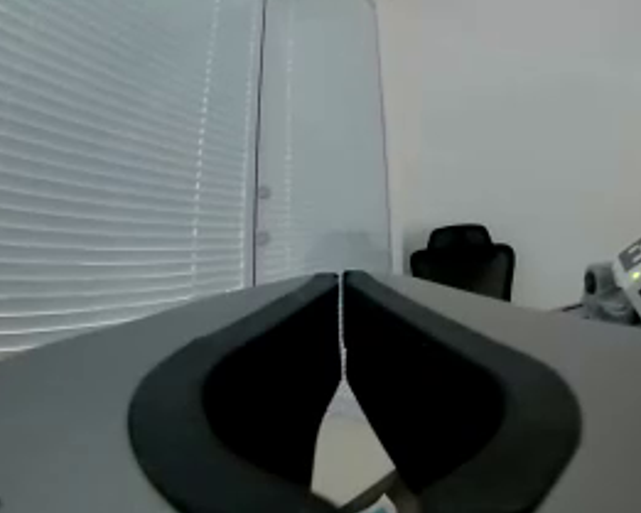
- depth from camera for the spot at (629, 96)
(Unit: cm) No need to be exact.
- 142 cm
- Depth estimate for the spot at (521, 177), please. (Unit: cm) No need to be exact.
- 172 cm
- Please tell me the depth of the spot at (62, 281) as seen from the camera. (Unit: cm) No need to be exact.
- 50 cm
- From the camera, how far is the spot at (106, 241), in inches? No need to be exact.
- 22 in
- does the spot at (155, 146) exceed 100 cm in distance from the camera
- no
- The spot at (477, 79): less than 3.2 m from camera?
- yes
